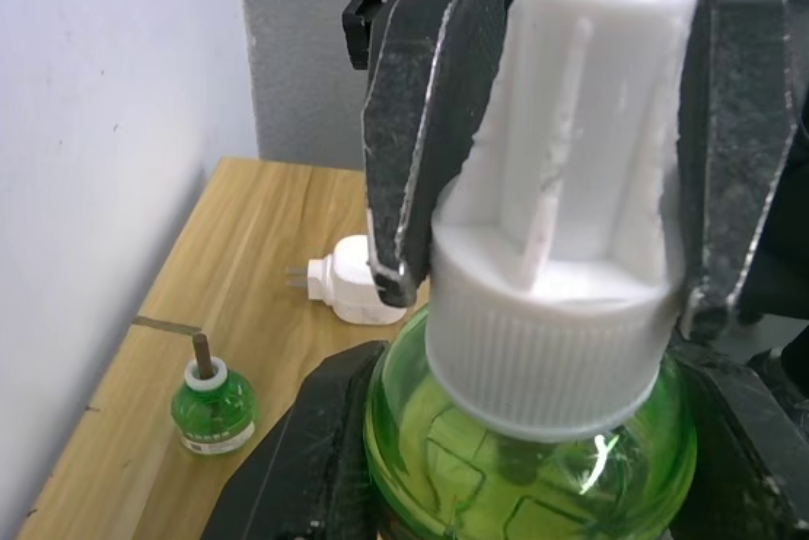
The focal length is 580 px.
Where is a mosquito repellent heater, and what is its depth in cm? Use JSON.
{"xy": [357, 278], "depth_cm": 37.5}
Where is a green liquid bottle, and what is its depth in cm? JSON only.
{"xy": [525, 485], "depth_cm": 6.4}
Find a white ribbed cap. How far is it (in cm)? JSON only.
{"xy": [561, 237], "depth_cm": 5.4}
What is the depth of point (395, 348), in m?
0.075
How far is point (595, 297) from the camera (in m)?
0.053
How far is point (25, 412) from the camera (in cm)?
28.2
